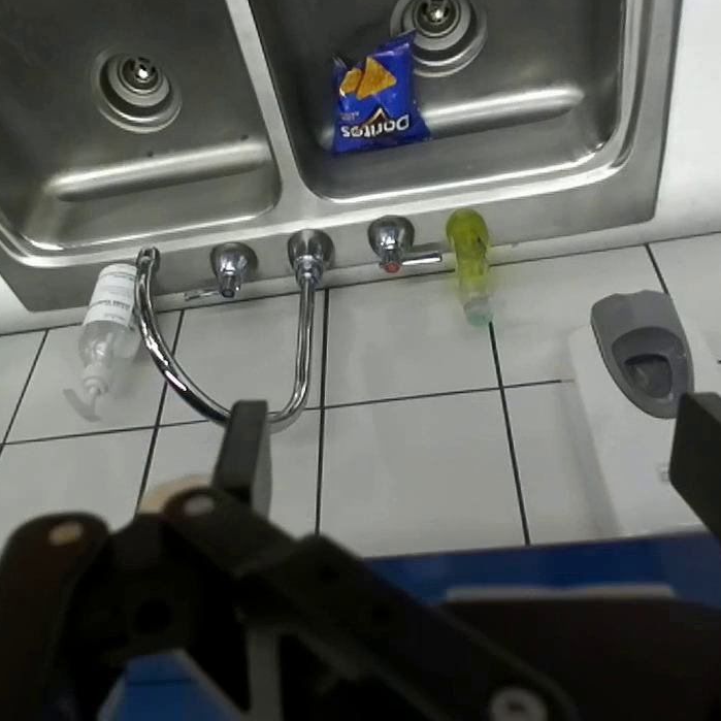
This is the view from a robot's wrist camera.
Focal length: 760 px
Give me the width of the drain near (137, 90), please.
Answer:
4 inches
